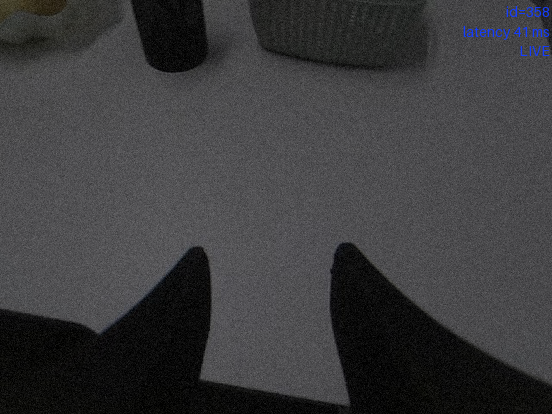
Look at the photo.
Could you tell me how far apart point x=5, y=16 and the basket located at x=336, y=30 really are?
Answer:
37.7cm.
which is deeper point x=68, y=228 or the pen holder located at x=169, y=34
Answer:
The pen holder located at x=169, y=34.
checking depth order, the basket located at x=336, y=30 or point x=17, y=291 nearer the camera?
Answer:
Point x=17, y=291.
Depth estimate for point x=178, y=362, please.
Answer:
8.3cm.
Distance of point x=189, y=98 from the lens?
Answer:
46.2cm.
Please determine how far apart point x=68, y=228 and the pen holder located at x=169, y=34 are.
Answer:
22.7cm.
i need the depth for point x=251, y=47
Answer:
51.4cm.
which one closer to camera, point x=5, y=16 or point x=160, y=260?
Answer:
Point x=160, y=260.
